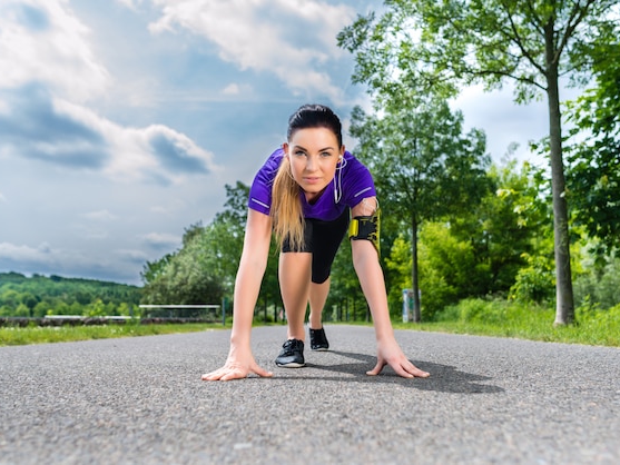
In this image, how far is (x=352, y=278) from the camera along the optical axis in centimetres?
3288

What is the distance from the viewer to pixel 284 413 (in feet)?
6.63

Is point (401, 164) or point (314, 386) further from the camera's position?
point (401, 164)

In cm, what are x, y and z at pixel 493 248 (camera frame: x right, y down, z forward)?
(1168, 103, 3345)

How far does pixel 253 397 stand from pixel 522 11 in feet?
34.0

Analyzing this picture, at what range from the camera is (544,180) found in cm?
1081

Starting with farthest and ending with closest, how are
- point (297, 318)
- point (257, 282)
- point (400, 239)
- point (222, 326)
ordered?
1. point (400, 239)
2. point (222, 326)
3. point (297, 318)
4. point (257, 282)

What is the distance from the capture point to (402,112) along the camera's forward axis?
21106mm

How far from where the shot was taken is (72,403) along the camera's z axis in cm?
232

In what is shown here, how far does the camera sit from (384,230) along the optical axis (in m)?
22.8

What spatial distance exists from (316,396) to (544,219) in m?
9.95

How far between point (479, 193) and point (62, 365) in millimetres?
18666

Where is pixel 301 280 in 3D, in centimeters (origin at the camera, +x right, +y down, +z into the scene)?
(-6, 36, 388)

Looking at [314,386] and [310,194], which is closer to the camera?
[314,386]

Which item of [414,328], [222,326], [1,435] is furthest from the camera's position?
[222,326]

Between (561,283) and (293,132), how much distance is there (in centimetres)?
854

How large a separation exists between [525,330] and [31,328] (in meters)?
8.66

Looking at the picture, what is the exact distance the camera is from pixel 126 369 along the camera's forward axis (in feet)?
11.8

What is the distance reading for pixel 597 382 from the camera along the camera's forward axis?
2.73 metres

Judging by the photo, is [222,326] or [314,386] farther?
[222,326]

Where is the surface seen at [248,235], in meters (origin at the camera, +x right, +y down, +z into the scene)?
(-0.37, 0.02, 3.23)

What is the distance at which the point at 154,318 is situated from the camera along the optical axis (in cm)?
1965

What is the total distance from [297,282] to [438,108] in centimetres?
1898
